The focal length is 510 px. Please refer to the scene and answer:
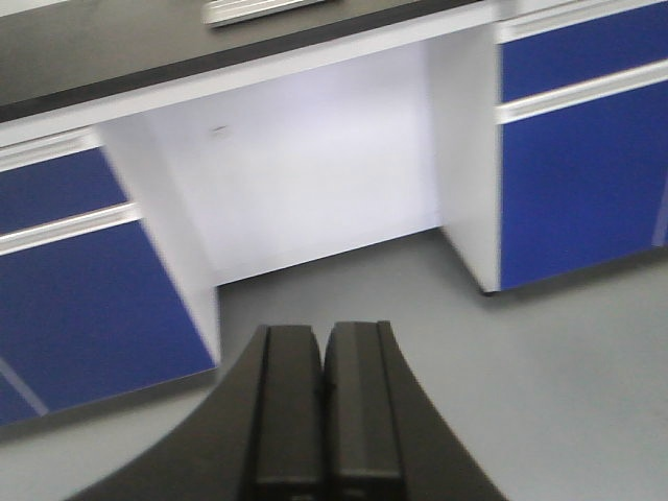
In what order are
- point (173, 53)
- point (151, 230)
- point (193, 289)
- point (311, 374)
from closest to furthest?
point (311, 374) < point (173, 53) < point (151, 230) < point (193, 289)

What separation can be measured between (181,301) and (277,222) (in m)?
0.384

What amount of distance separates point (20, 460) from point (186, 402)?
0.393 metres

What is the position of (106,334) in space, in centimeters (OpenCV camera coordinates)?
(-41.6, 20.7, 100.3)

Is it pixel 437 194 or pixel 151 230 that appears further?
pixel 437 194

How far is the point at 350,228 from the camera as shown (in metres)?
1.383

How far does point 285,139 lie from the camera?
117.0 cm

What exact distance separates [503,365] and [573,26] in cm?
69.7

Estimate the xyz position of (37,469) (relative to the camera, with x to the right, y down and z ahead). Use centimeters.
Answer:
(-62.8, 53.2, 114.1)

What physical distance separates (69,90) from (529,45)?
2.251 feet

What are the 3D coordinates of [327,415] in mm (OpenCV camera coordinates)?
(1, 32, 89)

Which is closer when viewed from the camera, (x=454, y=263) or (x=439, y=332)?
(x=439, y=332)

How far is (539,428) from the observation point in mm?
1020

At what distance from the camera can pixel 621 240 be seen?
3.649 ft

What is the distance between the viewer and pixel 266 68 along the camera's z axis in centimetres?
75.0

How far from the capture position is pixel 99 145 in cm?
78.6

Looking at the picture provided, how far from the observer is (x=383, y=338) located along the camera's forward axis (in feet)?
0.351

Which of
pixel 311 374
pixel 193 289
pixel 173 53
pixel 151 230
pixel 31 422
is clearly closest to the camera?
pixel 311 374

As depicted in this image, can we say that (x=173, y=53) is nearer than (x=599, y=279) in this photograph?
Yes

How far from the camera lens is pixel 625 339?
112.1 centimetres

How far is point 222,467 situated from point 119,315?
3.274ft

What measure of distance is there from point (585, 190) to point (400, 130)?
0.415 m

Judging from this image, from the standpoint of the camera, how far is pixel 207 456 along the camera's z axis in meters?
0.071
